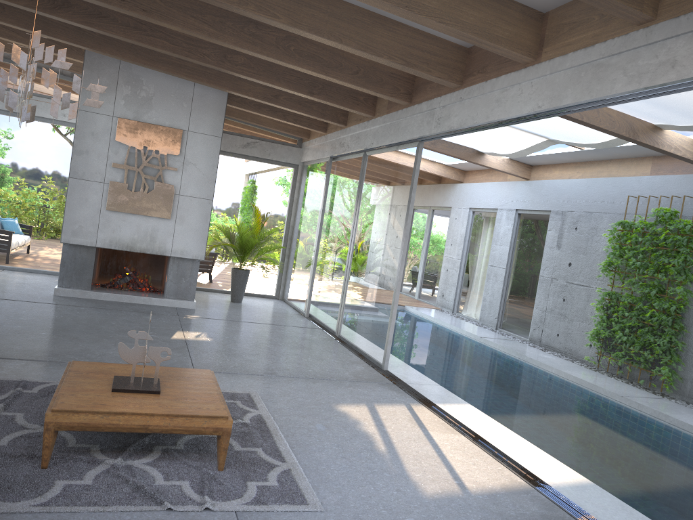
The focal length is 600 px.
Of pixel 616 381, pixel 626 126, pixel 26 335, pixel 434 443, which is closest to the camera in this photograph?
pixel 434 443

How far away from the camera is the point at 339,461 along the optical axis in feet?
13.7

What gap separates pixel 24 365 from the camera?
5199 millimetres

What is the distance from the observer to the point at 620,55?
12.9 feet

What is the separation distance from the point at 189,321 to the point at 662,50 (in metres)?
6.56

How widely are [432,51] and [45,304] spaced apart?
5.89 m

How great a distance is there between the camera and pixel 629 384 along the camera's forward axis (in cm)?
862

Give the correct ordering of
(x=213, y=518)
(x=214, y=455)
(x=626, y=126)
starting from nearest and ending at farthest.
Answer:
1. (x=213, y=518)
2. (x=214, y=455)
3. (x=626, y=126)

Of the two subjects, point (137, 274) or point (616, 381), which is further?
point (137, 274)

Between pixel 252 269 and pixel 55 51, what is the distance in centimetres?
501

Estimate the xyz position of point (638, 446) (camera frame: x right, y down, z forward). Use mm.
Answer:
(2844, 1816, 5846)

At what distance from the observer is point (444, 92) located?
618cm

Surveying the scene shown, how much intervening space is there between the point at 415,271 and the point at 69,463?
13252mm

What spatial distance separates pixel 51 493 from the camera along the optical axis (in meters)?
3.12

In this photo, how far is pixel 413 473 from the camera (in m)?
4.15

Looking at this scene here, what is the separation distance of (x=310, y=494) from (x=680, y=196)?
7289mm

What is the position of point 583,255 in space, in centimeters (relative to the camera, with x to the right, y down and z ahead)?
(399, -7, 1012)

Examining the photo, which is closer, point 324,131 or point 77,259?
point 77,259

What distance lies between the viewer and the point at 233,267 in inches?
423

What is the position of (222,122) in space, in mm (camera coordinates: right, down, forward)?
(-1888, -2106, 9176)

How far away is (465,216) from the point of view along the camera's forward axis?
14.0 metres

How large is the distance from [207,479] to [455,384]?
430 centimetres

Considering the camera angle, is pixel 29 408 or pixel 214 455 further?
pixel 29 408
